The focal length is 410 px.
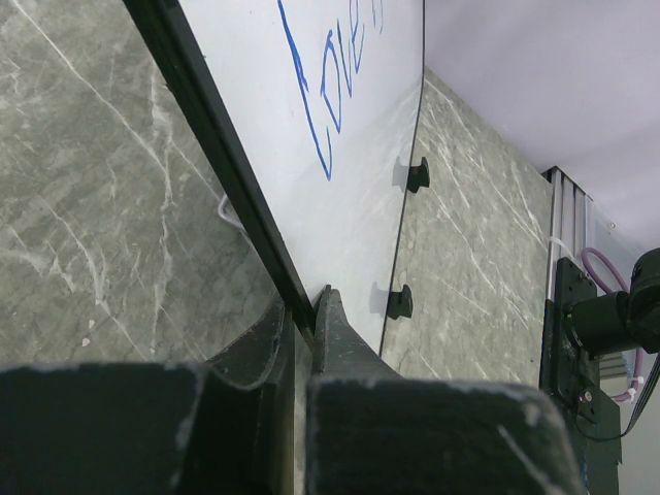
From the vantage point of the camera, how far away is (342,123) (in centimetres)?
16.6

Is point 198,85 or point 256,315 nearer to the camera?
point 198,85

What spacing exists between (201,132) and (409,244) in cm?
33.0

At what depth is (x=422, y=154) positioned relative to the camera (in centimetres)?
46.8

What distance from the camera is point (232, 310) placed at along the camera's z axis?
27.5cm

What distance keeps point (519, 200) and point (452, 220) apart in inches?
6.22

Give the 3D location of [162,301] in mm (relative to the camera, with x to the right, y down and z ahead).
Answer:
(-105, 33, 254)

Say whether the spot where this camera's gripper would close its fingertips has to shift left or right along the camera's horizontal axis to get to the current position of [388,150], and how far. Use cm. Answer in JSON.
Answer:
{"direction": "right", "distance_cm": 4.9}

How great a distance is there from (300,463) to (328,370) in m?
0.018

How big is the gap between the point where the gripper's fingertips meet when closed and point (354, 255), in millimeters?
57

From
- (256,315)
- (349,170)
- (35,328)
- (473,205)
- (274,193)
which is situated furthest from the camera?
(473,205)

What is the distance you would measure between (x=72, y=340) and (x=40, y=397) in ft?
0.738

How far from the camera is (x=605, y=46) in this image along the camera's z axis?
48.7 cm

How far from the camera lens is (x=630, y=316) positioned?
0.393 meters

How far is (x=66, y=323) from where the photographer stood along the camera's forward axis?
0.223m

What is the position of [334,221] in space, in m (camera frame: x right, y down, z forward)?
(0.003, -0.012, 0.163)

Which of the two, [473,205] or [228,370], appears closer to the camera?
[228,370]

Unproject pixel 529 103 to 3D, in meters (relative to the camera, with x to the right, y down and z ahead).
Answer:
(0.283, -0.206, 0.564)

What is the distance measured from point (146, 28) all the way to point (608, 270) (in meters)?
0.685

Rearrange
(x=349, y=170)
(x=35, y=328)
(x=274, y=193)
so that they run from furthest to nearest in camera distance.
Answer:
(x=35, y=328) → (x=349, y=170) → (x=274, y=193)

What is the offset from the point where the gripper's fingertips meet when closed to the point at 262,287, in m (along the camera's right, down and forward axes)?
(-0.042, 0.009, 0.145)

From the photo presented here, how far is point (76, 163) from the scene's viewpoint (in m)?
0.262

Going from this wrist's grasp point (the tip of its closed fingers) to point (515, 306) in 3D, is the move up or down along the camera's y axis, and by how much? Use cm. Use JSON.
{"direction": "down", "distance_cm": 4.4}

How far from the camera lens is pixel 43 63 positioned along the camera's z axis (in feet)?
0.910

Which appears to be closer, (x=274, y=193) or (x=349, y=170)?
(x=274, y=193)

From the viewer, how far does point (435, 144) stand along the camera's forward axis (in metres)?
0.490

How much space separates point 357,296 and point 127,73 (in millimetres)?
253
